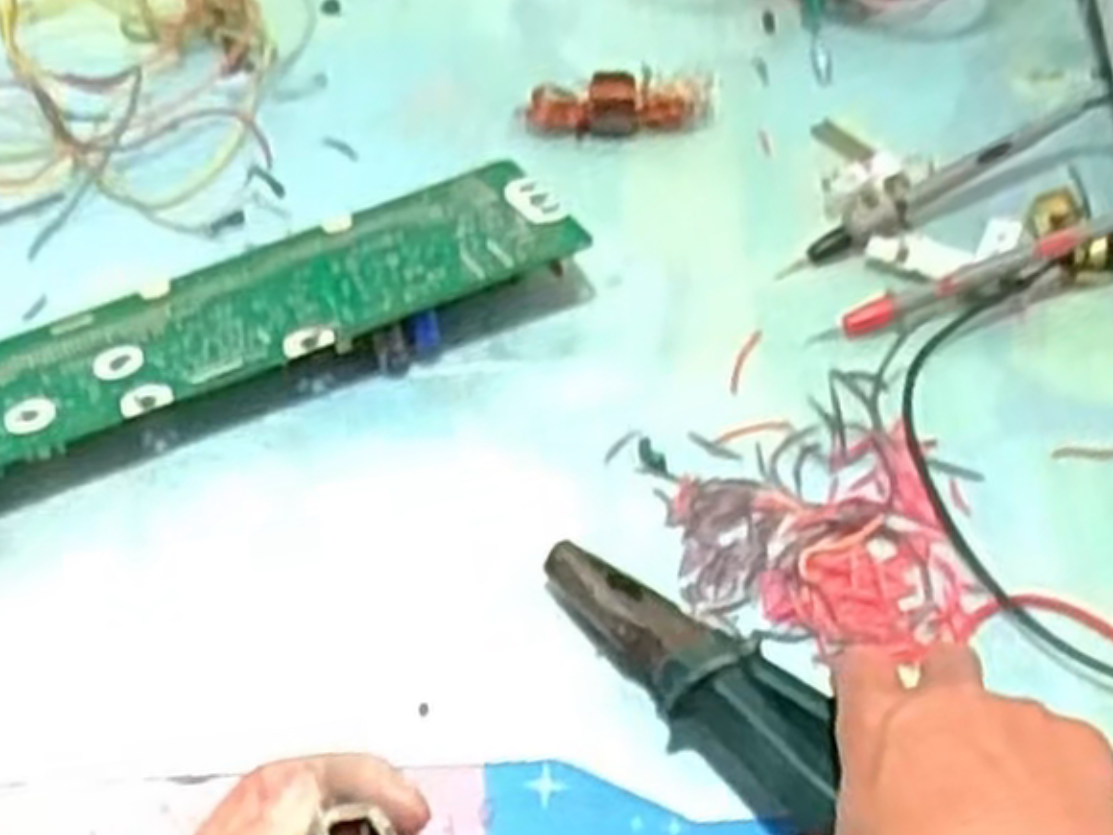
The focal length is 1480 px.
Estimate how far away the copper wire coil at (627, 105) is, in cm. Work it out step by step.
Endpoints: (522, 107), (710, 106)
Physical size ≈ 8.2 cm
Size in pixels = √((710 - 522)² + (107 - 106)²) = 188 px
Depth = focal length · physical size / size in pixels = 1480 · 8.2 / 188 = 64.6 cm
